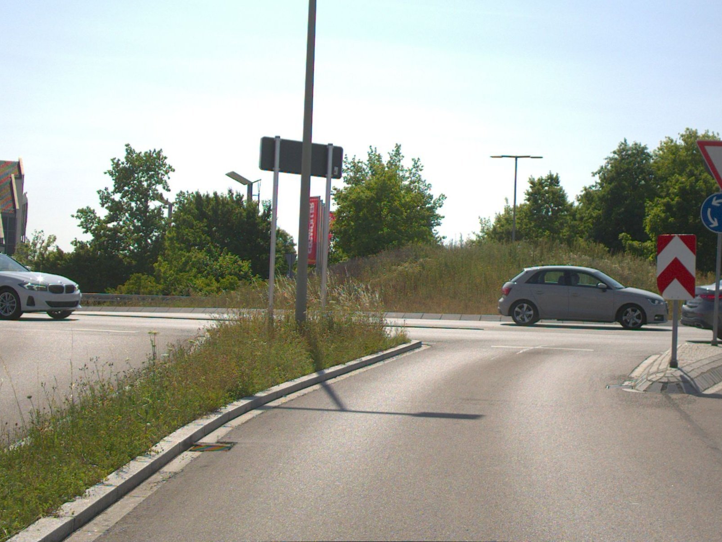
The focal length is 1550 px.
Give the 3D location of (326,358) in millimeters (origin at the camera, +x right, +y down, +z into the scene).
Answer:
(-411, 1054, 18731)

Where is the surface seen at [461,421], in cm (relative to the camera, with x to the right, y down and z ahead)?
(89, 131, 1360)

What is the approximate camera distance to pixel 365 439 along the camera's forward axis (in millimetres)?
12285

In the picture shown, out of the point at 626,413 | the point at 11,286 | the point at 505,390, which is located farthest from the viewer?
the point at 11,286

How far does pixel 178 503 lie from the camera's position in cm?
903

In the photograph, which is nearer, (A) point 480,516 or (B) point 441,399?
(A) point 480,516

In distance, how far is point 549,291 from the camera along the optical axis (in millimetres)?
35808

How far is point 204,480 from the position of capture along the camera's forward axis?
9.88 metres

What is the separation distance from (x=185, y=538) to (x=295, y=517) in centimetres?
77

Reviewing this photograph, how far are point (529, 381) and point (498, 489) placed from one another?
8388mm

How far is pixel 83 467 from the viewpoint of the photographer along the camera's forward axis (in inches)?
363

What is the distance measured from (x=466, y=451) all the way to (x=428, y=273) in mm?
38045

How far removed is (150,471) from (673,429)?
17.6 feet

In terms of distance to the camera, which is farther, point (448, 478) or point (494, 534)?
point (448, 478)

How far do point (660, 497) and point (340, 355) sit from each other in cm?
926

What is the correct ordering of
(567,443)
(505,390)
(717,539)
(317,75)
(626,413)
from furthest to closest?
(317,75), (505,390), (626,413), (567,443), (717,539)

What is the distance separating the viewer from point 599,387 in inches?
686

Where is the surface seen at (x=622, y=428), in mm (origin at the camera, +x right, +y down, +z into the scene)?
(2245, 1345, 13271)

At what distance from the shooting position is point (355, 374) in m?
18.4

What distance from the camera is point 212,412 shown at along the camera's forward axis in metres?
13.0

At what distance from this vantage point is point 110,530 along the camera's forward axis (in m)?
8.24

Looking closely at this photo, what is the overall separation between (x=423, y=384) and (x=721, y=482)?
23.9ft

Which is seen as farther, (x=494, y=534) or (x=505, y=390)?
(x=505, y=390)
